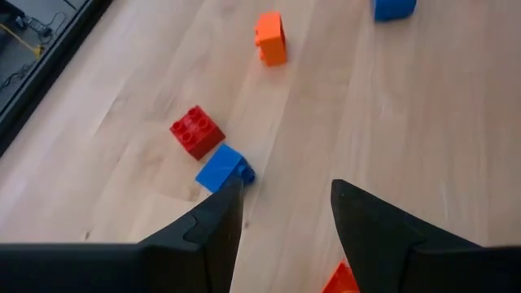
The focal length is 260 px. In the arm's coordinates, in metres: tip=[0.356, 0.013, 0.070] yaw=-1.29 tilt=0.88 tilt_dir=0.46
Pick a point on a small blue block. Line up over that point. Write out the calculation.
Small blue block: pixel (226, 163)
Going straight down, the gripper lands at: (302, 233)
Error right in the picture ≈ -0.044 m
Error up in the picture ≈ 0.041 m
Picture right, in the arm's axes = (cos(yaw), sin(yaw)) = (cos(-1.29), sin(-1.29)) = (0.277, -0.961)
Picture up, in the arm's axes = (-sin(yaw), cos(yaw)) = (0.961, 0.277)
Move = error right · picture right + error up · picture up = -0.044 · (0.277, -0.961) + 0.041 · (0.961, 0.277) = (0.027, 0.054) m
Goal = tip + move = (0.356, 0.013) + (0.027, 0.054) = (0.383, 0.067) m
Length of the move = √(0.027² + 0.054²) = 0.060 m
Lined up before the move (within 0.02 m)? 0.060 ≥ 0.02, so no
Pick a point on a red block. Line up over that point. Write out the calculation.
Red block: pixel (199, 135)
Going straight down, the gripper lands at: (302, 233)
Error right in the picture ≈ -0.073 m
Error up in the picture ≈ 0.074 m
Picture right, in the arm's axes = (cos(yaw), sin(yaw)) = (cos(-1.29), sin(-1.29)) = (0.277, -0.961)
Picture up, in the arm's axes = (-sin(yaw), cos(yaw)) = (0.961, 0.277)
Move = error right · picture right + error up · picture up = -0.073 · (0.277, -0.961) + 0.074 · (0.961, 0.277) = (0.051, 0.091) m
Goal = tip + move = (0.356, 0.013) + (0.051, 0.091) = (0.407, 0.104) m
Length of the move = √(0.051² + 0.091²) = 0.104 m
Lined up before the move (within 0.02 m)? 0.104 ≥ 0.02, so no
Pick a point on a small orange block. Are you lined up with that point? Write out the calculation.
Small orange block: pixel (270, 39)
Going straight down, the gripper lands at: (302, 233)
Error right in the picture ≈ -0.013 m
Error up in the picture ≈ 0.151 m
Picture right, in the arm's axes = (cos(yaw), sin(yaw)) = (cos(-1.29), sin(-1.29)) = (0.277, -0.961)
Picture up, in the arm's axes = (-sin(yaw), cos(yaw)) = (0.961, 0.277)
Move = error right · picture right + error up · picture up = -0.013 · (0.277, -0.961) + 0.151 · (0.961, 0.277) = (0.142, 0.054) m
Goal = tip + move = (0.356, 0.013) + (0.142, 0.054) = (0.498, 0.067) m
Length of the move = √(0.142² + 0.054²) = 0.152 m
Lined up (within 0.02 m)? 0.152 ≥ 0.02, so no
